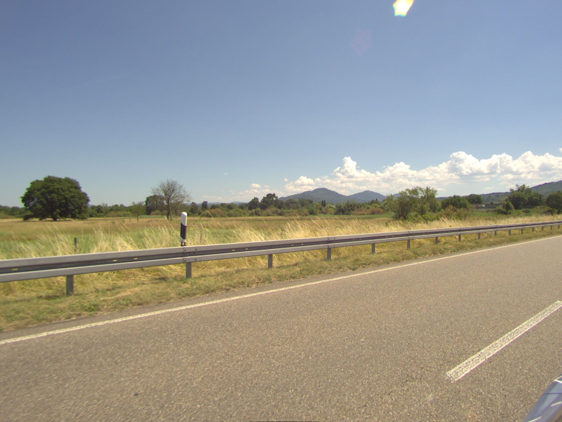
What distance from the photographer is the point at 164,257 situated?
21.0ft

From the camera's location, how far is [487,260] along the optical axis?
392 inches

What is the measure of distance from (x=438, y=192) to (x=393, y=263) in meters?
48.5

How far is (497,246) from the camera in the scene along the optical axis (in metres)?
13.3

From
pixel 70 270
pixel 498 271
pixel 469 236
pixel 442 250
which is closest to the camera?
pixel 70 270

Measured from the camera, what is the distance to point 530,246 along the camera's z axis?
13.6m

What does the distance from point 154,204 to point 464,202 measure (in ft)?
200

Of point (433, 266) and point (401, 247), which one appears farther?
point (401, 247)

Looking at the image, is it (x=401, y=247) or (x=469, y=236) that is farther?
(x=469, y=236)

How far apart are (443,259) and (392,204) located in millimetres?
48047

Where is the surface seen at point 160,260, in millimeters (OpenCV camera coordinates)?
(-2177, 863, 6352)

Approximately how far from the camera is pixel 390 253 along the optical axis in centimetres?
1050

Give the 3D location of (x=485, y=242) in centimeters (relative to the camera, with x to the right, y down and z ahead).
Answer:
(836, 124, 1416)

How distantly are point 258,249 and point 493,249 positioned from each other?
920 centimetres

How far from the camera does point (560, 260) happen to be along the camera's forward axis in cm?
968

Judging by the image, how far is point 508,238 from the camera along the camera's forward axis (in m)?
15.6

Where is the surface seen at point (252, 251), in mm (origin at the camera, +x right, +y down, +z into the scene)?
(-630, 856, 7604)

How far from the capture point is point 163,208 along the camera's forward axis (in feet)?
256

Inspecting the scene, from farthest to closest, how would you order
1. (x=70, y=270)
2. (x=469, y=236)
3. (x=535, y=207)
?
(x=535, y=207) → (x=469, y=236) → (x=70, y=270)

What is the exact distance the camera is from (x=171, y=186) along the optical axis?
7787 cm

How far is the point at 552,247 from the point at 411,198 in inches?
1645

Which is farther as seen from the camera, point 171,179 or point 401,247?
point 171,179

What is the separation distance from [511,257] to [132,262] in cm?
1041
